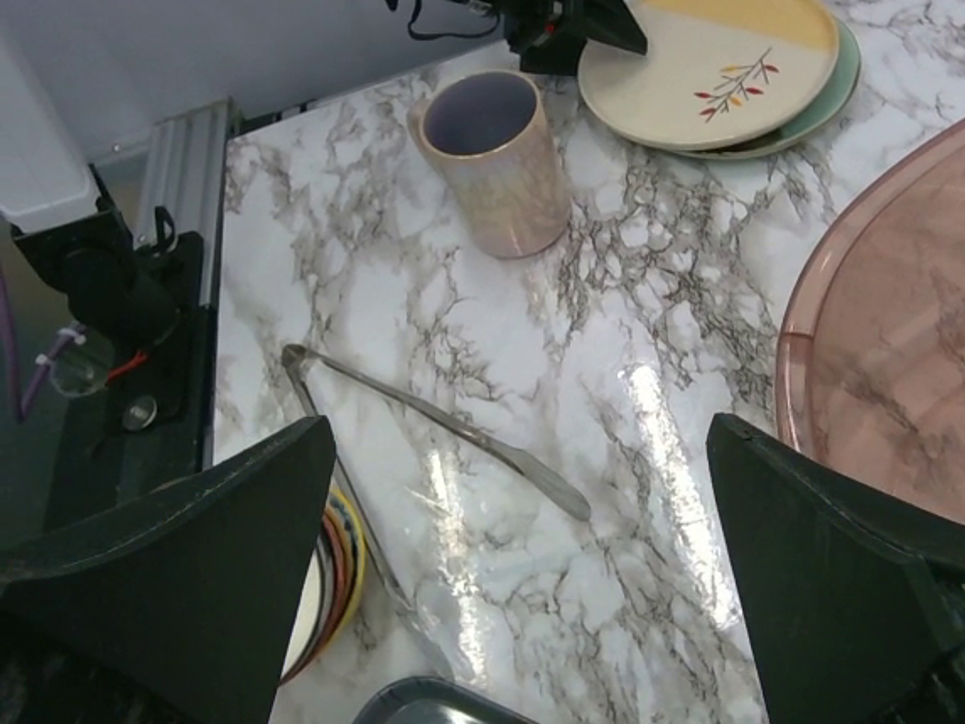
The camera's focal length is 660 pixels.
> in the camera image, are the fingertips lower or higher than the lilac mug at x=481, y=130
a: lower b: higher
a
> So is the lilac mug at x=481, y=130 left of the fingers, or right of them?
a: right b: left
b
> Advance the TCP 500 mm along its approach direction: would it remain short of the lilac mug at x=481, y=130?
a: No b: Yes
a
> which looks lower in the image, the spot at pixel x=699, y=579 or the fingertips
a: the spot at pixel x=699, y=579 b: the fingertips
a
